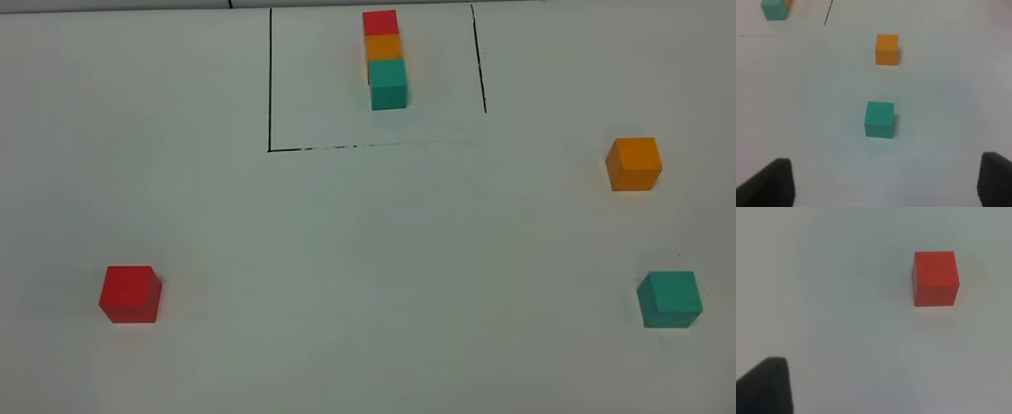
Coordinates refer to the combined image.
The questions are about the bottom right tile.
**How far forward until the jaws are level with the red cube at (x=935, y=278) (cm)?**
23.7 centimeters.

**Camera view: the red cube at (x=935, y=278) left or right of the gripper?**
Right.

